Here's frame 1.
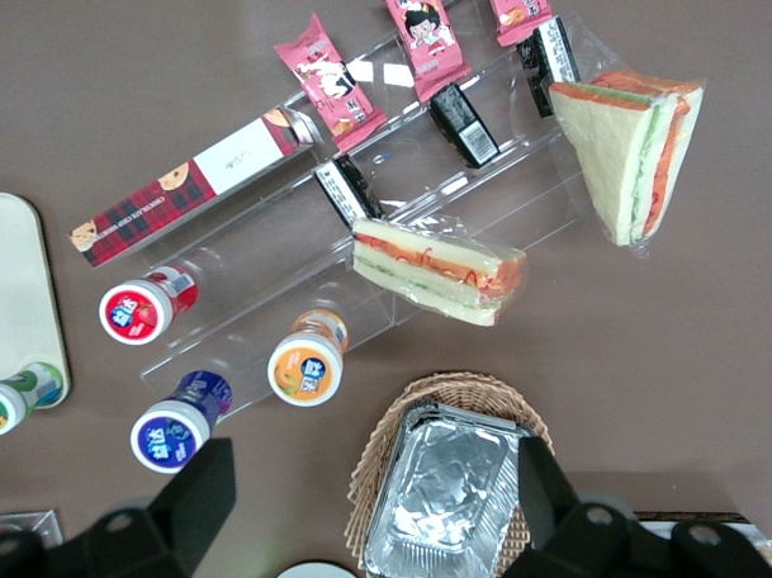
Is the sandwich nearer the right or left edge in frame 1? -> Right
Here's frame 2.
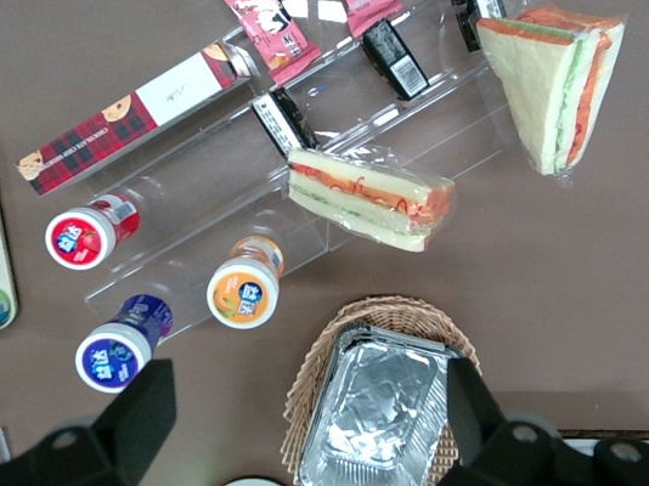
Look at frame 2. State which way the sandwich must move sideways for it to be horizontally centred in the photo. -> Left
